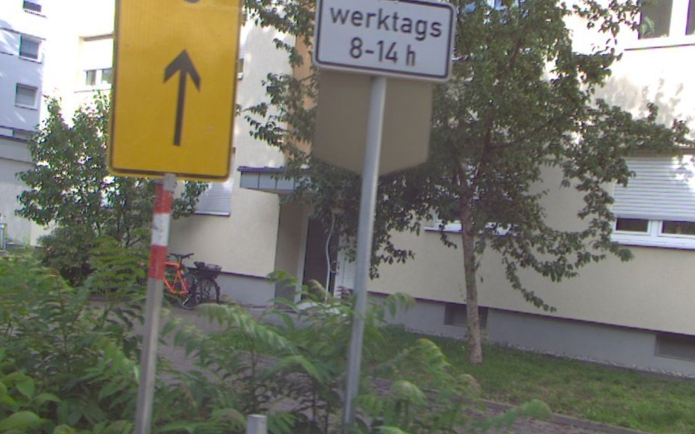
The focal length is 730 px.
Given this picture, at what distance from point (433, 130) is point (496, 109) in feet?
0.93

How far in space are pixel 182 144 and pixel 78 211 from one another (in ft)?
46.0

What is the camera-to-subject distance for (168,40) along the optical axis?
2507 millimetres

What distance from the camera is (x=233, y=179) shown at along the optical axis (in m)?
2.87

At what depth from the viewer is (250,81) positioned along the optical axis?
9.39 feet

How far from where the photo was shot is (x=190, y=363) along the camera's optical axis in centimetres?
831

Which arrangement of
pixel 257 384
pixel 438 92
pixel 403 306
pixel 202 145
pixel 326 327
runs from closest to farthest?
pixel 202 145, pixel 438 92, pixel 257 384, pixel 326 327, pixel 403 306

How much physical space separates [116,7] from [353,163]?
129 centimetres

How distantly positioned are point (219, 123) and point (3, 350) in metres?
1.83

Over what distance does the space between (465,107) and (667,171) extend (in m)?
8.21

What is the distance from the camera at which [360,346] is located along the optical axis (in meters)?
9.67

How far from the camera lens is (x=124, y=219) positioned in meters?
17.5

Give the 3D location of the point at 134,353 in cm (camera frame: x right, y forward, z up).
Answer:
(-255, 870, -158)

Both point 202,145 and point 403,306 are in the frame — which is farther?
point 403,306

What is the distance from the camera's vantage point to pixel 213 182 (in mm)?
2898

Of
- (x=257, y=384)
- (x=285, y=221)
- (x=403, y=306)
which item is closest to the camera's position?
(x=257, y=384)

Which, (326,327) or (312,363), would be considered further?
(326,327)

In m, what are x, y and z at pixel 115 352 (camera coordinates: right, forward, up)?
(-2.77, 8.67, -1.55)

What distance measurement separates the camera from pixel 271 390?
724 centimetres

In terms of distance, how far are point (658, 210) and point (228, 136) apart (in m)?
9.22

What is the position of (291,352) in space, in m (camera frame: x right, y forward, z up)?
(-0.70, 8.99, -1.62)

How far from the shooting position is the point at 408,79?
3.17 meters

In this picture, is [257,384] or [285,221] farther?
[285,221]
